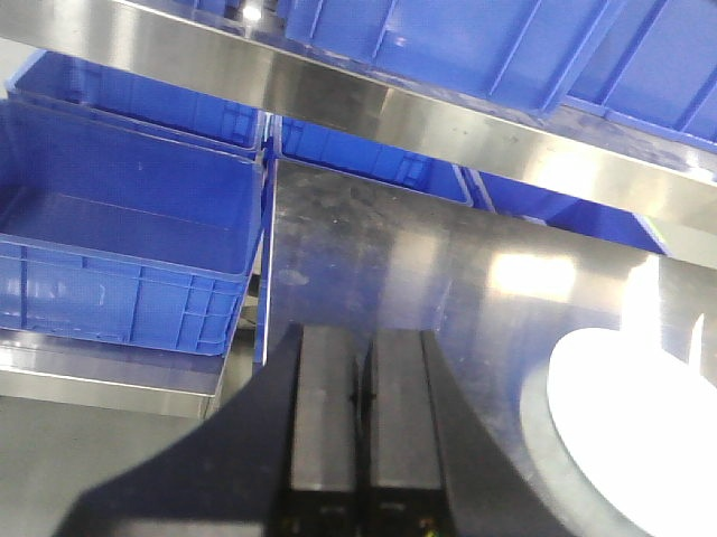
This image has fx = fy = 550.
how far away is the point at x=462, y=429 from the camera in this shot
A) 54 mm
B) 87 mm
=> B) 87 mm
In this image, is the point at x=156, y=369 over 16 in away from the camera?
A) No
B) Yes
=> B) Yes
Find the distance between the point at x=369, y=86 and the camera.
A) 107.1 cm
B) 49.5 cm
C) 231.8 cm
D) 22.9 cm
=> B) 49.5 cm
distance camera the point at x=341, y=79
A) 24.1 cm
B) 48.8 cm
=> B) 48.8 cm
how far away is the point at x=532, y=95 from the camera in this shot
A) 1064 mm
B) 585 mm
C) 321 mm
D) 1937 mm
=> B) 585 mm
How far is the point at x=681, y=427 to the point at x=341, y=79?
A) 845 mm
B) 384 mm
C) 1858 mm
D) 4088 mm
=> B) 384 mm
